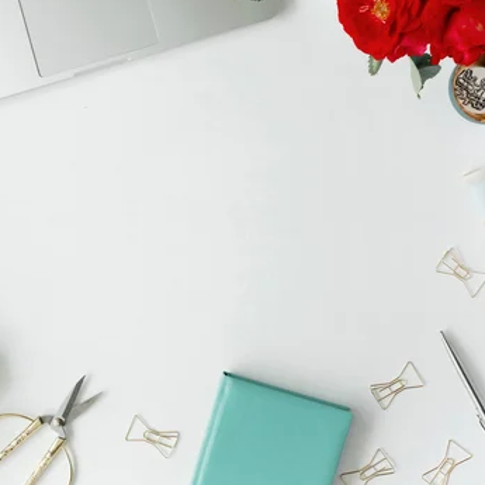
camera-to-red rose located at (384, 10) distance: 74.4 centimeters.
the scissor handle located at (10, 446) depth (from camera): 97.6 centimeters.
the gold bow paper clip located at (152, 436) overall length: 4.4 centimeters.
